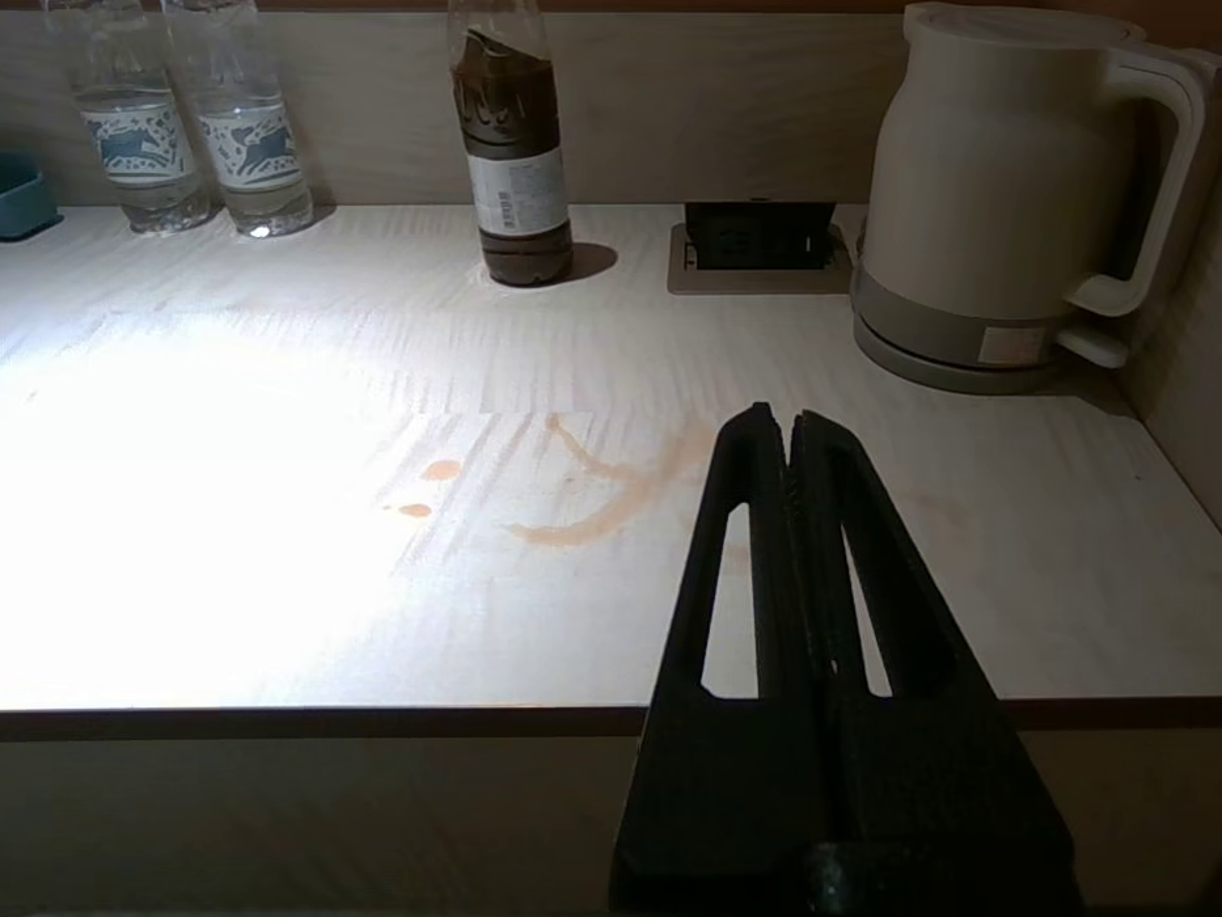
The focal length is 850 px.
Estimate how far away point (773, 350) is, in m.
0.54
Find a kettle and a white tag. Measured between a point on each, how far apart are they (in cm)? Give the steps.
Kettle: at (1005, 155), depth ≈ 42.0 cm
White tag: at (516, 185), depth ≈ 56.0 cm
Difference in the image plane ≈ 27.8 cm
Depth difference = 56.0 − 42.0 = 14.0 cm
Total distance = √(difference in the image plane² + depth difference²) = √(27.8² + 14.0²) = 31.1 cm
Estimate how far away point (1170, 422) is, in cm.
44.9
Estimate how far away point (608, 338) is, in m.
0.55
